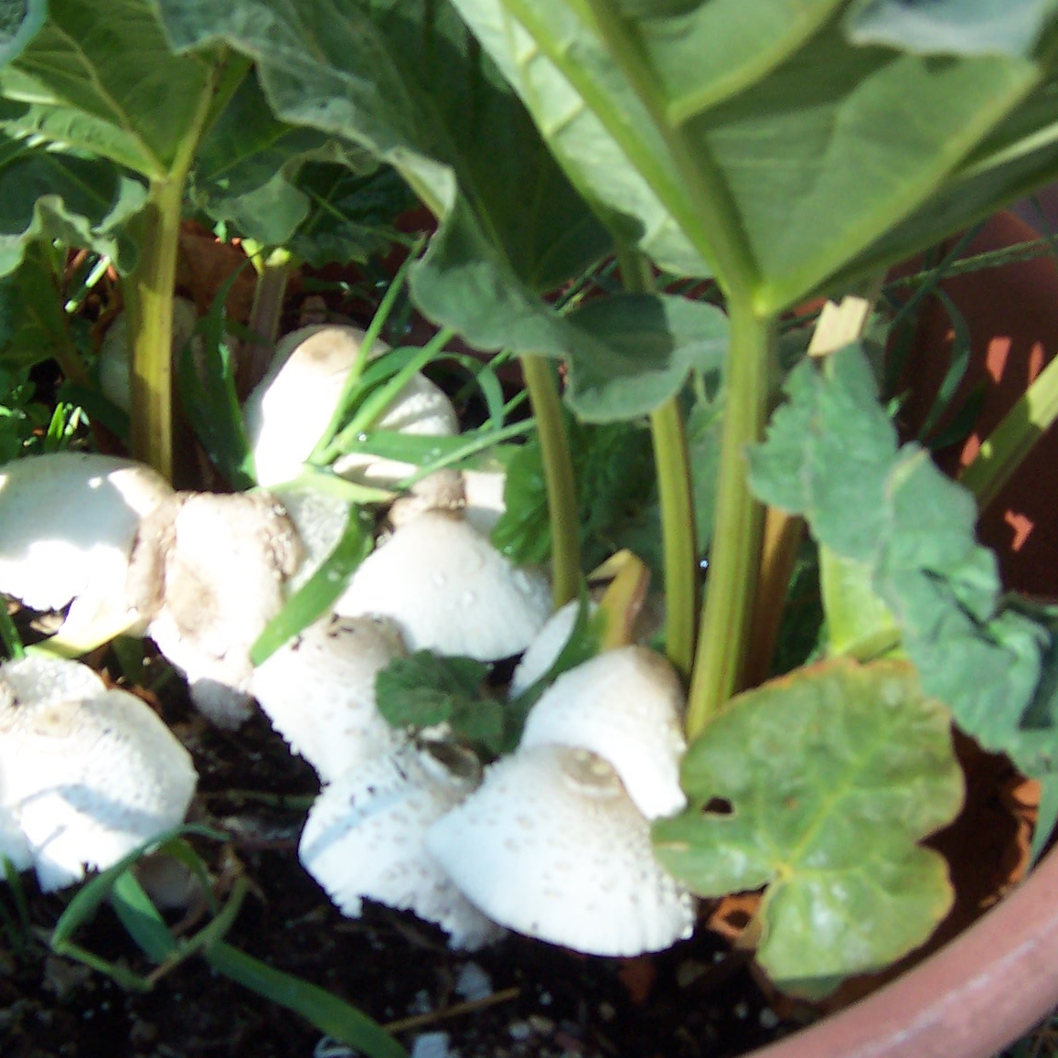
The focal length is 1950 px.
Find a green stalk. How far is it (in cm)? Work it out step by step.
Pixel: (732, 516)
Opposite edges: (695, 735), (753, 309)
Apparent size = sqrt((753 - 695)^2 + (735 - 309)^2) = 430 px
Physical size ≈ 9.6 cm
Depth = focal length * physical size / apparent size = 1950 * 9.6 / 430 = 43.5 cm
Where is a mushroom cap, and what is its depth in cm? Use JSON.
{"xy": [35, 774], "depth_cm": 48.3}
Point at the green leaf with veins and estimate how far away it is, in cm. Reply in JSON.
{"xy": [943, 577], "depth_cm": 38.0}
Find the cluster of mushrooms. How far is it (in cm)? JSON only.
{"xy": [317, 690], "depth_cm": 50.6}
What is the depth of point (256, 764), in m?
0.539
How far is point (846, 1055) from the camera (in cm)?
38.7
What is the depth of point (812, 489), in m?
0.388
